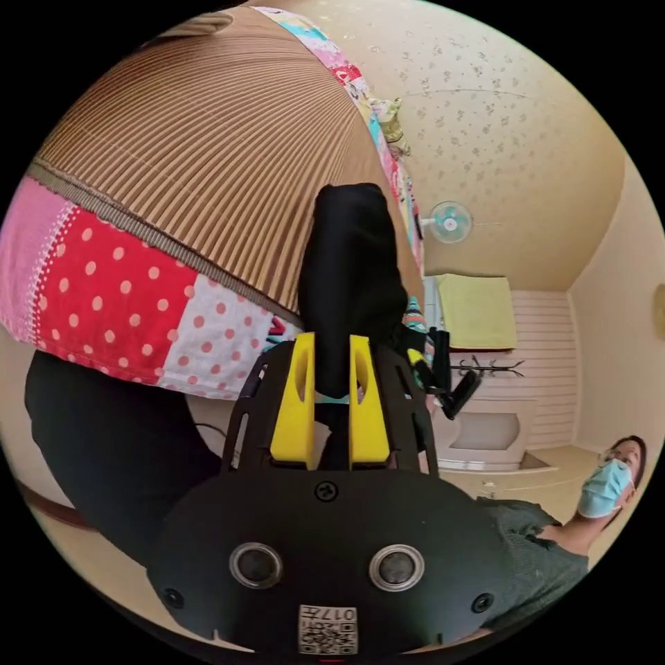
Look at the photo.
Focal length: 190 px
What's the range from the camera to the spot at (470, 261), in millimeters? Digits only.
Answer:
2271
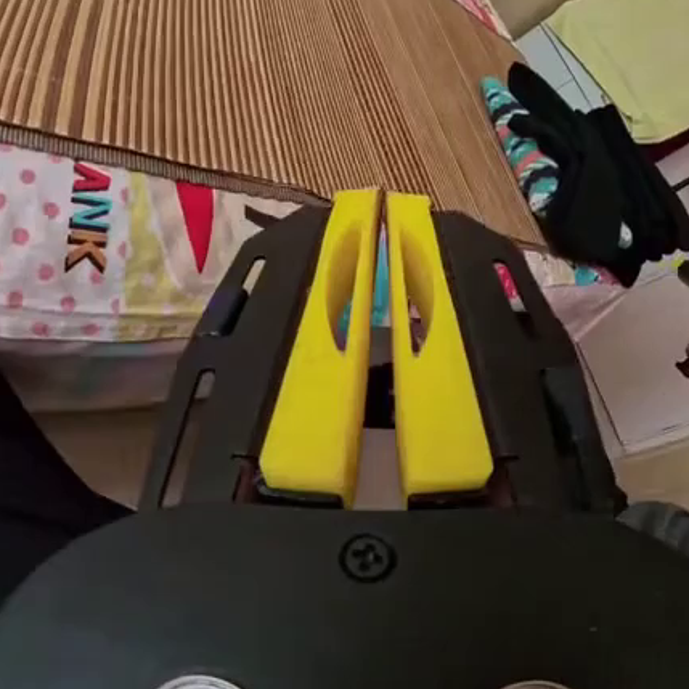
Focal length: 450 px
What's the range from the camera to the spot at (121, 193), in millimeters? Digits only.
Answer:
285
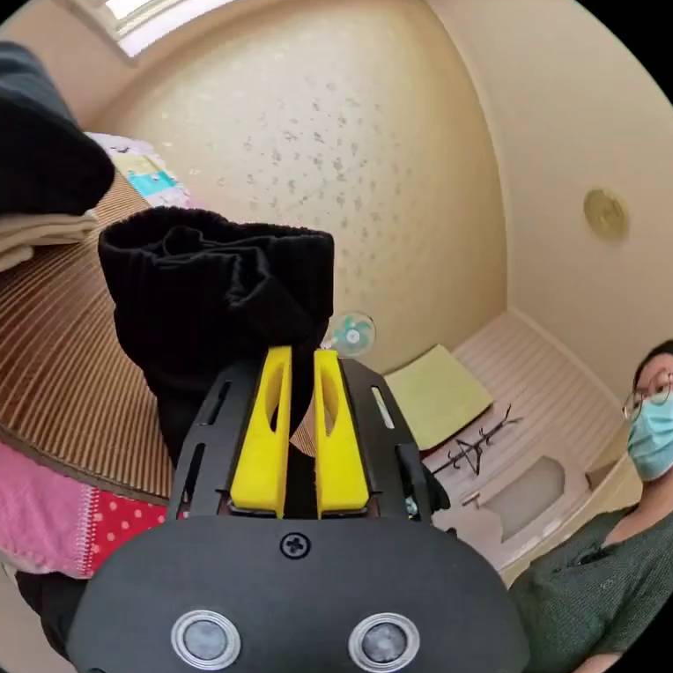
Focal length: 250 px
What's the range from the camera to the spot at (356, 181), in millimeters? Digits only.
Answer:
1855
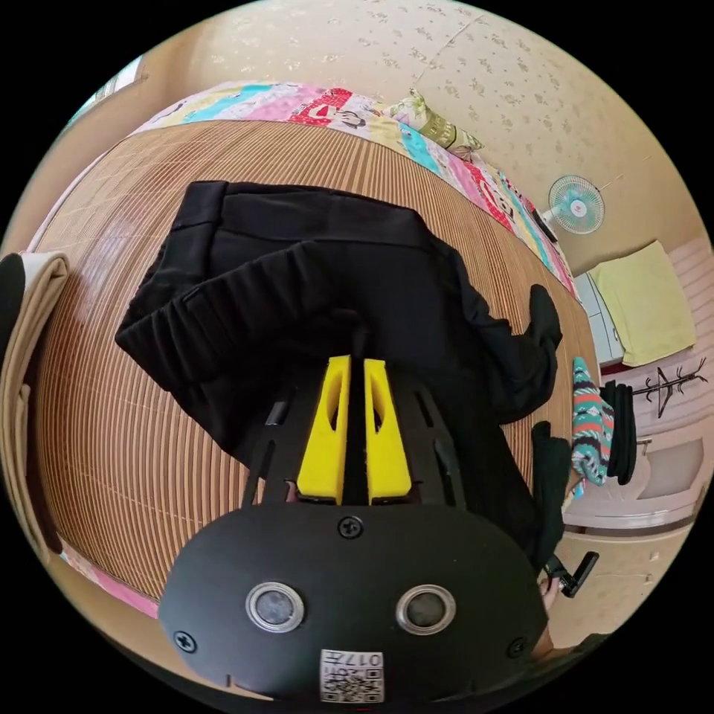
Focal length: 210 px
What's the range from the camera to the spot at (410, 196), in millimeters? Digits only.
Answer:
369
